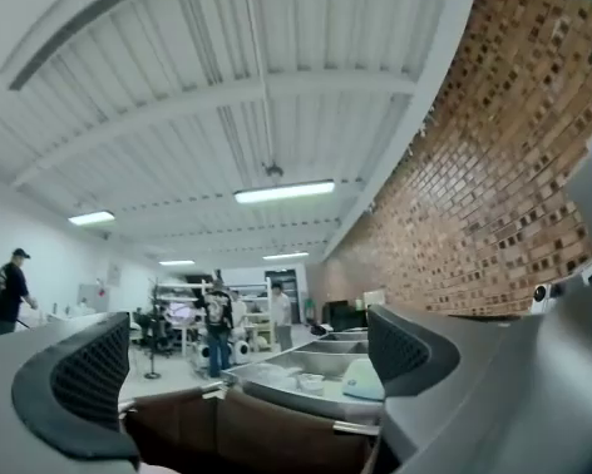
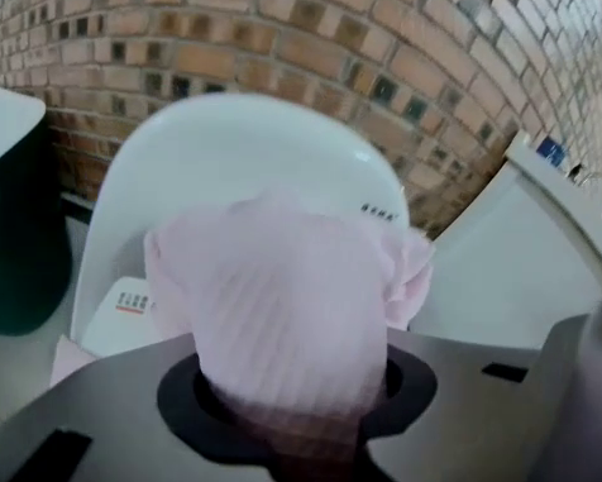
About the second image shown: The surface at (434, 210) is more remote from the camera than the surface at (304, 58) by 0.8 feet.
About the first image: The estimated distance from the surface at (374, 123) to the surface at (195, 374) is 15.2 feet.
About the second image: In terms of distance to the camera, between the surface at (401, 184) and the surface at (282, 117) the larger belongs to the surface at (401, 184).
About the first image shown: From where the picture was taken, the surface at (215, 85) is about 3.9 feet away.
